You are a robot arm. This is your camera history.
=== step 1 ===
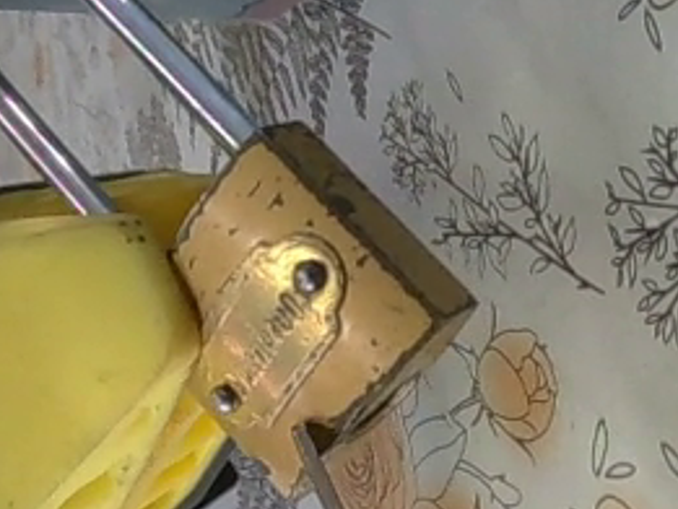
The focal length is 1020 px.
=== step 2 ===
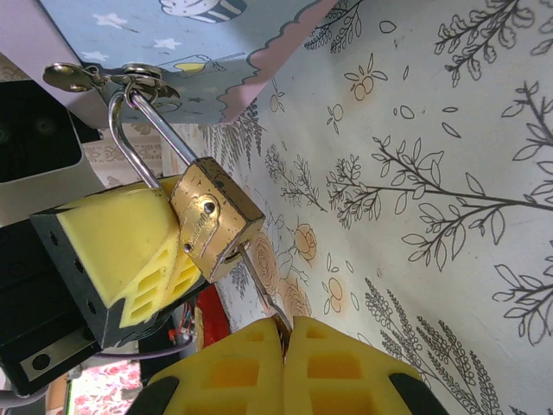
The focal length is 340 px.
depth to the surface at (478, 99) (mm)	68
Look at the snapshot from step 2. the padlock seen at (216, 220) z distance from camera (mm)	95
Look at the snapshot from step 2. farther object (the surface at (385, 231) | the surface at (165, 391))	surface at (385, 231)
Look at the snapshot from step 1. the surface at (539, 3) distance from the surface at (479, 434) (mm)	63
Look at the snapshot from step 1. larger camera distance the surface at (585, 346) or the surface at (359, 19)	surface at (359, 19)
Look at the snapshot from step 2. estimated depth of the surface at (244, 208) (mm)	92
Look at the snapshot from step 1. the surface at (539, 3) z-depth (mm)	129
